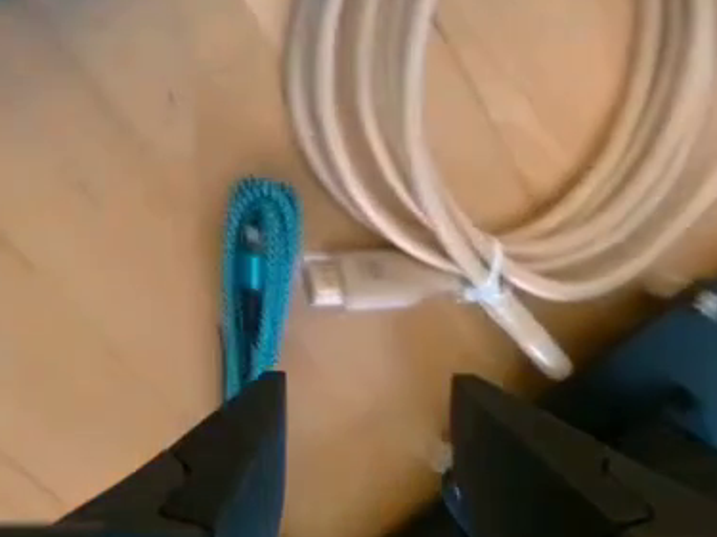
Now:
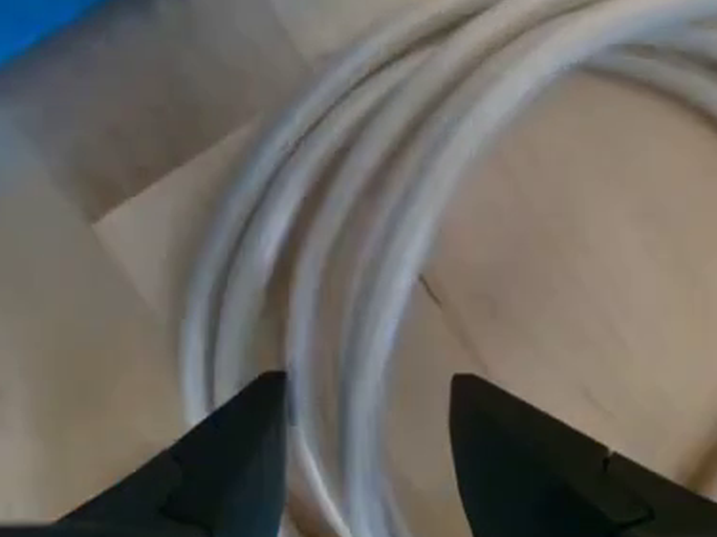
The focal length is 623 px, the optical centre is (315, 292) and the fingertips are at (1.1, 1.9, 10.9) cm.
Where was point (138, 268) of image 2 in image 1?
[260, 9]
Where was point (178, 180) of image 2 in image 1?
out of view
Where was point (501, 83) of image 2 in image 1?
out of view
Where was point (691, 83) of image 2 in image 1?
out of view
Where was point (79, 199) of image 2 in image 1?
out of view
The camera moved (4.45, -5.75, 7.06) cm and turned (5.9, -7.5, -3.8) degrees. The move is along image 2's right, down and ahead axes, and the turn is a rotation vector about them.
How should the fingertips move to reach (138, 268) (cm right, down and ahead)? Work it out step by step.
In image 1: (260, 9)
Lens distortion: small
Without the rotation = (260, 9) rotated by (-5.9, 7.5, 3.8) degrees = (358, 83)
Parallax in x = 358 − 138 = 220 px
Pixels from centre = 358 − 315 = 43 px
Depth = (focal length × move right − pixels from centre × move ahead) / parallax = (623 × 4.45 − 43 × 7.06) / 220 = (2772.35 − 303.58) / 220 = 2468.77 / 220 = 11.2 cm
Right of the camera = (x − centre x) × depth / focal length = (138 − 315) × 11.2 / 623 = -3.2 cm
Down from the camera = (y − centre y) × depth / focal length = (268 − 292) × 11.2 / 623 = -0.4 cm
From the fingertips = (right, down, depth) − fingertips = (-3.2, -0.4, 11.2) − (1.1, 1.9, 10.9) = (-4.3, -2.3, 0.3) cm
Between the fingers? no
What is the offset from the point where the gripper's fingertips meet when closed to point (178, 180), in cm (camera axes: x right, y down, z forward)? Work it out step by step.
In image 1: out of view, so can't triangulate
Depth ≈ 11.0 cm
Right of the camera = (x − centre x) × depth / focal length = (178 − 315) × 11.0 / 623 = -2.4 cm
Down from the camera = (y − centre y) × depth / focal length = (180 − 292) × 11.0 / 623 = -2.0 cm
From the fingertips = (right, down, depth) − fingertips = (-2.4, -2.0, 11.0) − (1.1, 1.9, 10.9) = (-3.5, -3.9, 0.1) cm
Between the fingers? no
